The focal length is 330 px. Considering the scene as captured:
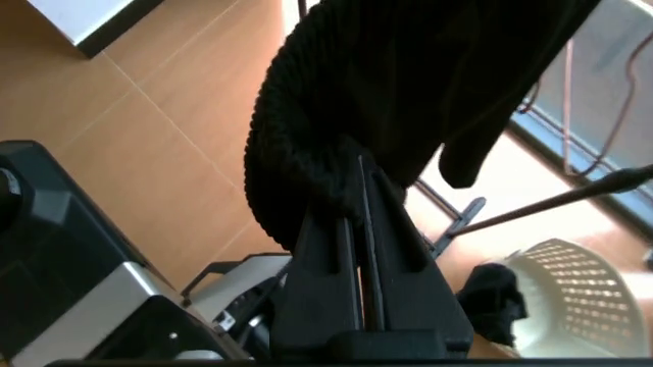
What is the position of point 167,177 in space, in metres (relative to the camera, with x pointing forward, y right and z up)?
(1.353, -0.643, 0.025)

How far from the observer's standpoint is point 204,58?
1.477 meters

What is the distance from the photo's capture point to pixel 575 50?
1001 millimetres

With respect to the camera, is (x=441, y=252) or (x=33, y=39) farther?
(x=33, y=39)

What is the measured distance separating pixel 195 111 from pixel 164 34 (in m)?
0.430

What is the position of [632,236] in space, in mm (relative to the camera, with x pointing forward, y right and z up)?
(1226, 1145, -194)

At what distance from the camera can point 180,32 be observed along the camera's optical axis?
151.3 cm

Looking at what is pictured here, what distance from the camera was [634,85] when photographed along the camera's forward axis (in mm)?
957

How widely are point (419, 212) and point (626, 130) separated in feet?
2.342

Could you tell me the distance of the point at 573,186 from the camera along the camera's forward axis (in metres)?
1.272

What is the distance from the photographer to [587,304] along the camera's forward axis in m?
1.032

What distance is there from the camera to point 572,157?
1226 millimetres

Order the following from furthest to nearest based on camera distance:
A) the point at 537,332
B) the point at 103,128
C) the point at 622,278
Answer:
the point at 103,128
the point at 537,332
the point at 622,278

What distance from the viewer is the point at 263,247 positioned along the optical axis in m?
1.277

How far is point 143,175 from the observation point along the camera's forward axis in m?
1.356

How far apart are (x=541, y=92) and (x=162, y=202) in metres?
1.509

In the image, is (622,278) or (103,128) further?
(103,128)

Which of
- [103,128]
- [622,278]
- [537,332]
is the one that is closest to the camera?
[622,278]

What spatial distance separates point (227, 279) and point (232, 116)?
2.316ft

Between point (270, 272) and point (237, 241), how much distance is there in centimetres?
33.5

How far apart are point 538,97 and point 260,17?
1215 mm

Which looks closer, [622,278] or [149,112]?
[622,278]

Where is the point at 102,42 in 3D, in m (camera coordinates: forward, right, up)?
(1.463, -0.991, 0.633)
